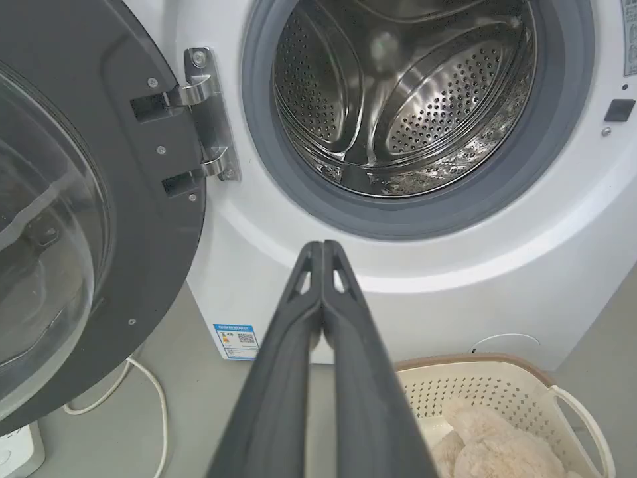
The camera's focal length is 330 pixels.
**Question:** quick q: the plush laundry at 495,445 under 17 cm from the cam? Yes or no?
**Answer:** No.

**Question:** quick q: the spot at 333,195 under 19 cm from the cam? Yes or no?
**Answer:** No.

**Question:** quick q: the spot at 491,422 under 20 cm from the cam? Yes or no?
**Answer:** No.

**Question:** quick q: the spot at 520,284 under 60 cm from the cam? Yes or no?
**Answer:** Yes.

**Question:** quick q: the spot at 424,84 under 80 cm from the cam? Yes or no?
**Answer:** Yes.

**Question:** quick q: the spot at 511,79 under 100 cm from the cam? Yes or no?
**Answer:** Yes.

